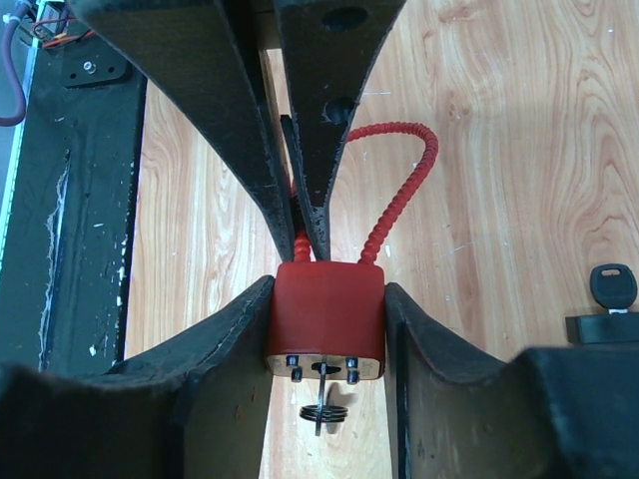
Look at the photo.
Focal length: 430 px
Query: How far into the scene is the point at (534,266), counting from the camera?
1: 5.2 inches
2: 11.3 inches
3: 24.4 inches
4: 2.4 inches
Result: 2: 11.3 inches
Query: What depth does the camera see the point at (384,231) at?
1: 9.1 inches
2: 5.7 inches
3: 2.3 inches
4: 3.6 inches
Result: 2: 5.7 inches
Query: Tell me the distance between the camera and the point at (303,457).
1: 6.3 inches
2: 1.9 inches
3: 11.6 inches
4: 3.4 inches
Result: 3: 11.6 inches
